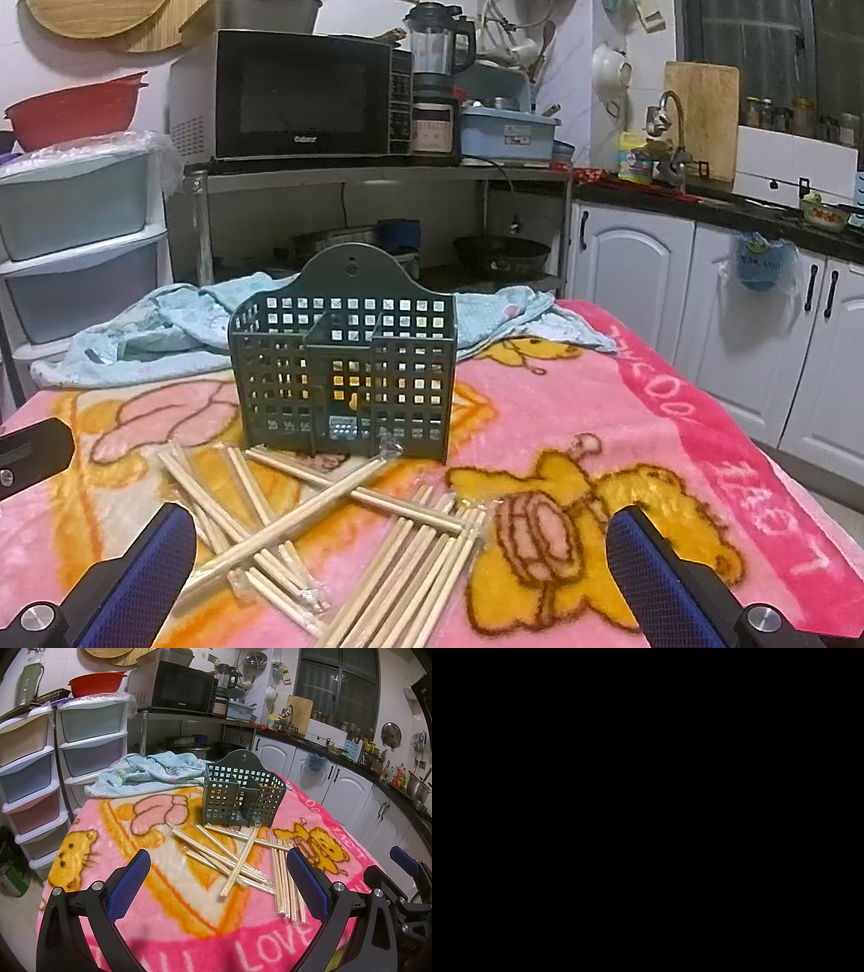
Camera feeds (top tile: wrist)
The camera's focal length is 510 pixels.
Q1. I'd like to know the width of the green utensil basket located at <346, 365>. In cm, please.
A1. 17.5 cm.

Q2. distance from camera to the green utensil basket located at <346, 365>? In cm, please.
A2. 38.0 cm.

